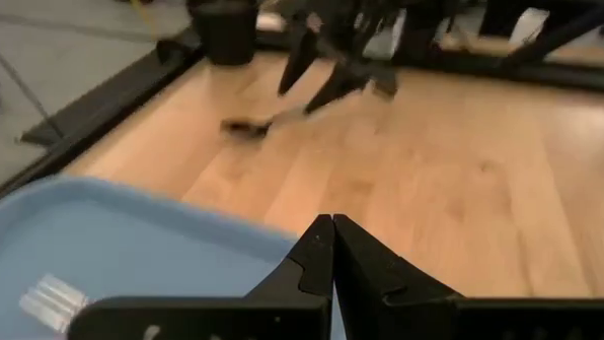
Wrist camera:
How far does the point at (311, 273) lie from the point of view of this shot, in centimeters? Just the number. 6.7
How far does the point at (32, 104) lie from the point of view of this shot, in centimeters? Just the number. 211.0
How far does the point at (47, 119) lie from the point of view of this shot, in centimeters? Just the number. 192.9
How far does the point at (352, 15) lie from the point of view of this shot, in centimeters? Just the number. 35.1
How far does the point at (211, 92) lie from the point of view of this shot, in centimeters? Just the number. 51.4
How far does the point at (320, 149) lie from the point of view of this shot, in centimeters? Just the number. 40.9
